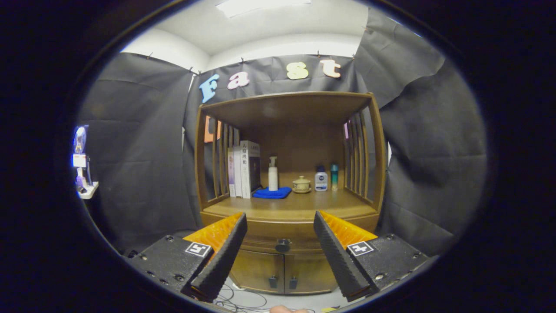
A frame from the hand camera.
Prompt: Depth of the dark round knob located at (x=282, y=246) from the viewer?
Response: Maybe 300 millimetres.

Prompt: For this image, determine the depth of the white pump bottle located at (x=273, y=174).
Response: About 659 millimetres.

Prompt: Find the distance between the small lidded cup located at (x=302, y=184) and the camera.
Response: It's about 612 millimetres away.

Prompt: Checking: how far is the blue cloth located at (x=272, y=193) from my camera right now?
Response: 564 millimetres, roughly.

Prompt: Is the brown wooden cabinet located at (x=286, y=204) at a shallower depth than the spot at (x=295, y=74)? Answer yes or no.
Response: Yes.

Prompt: Out of the spot at (x=177, y=102) and the spot at (x=282, y=210), which one is the farther away?
Response: Probably the spot at (x=177, y=102).

Prompt: Determine whether the spot at (x=259, y=156) is positioned at a distance of less than 400 millimetres from the camera. Answer yes or no.
Response: No.

Prompt: What is the depth value of the spot at (x=282, y=249)?
Response: Somewhere near 298 millimetres.

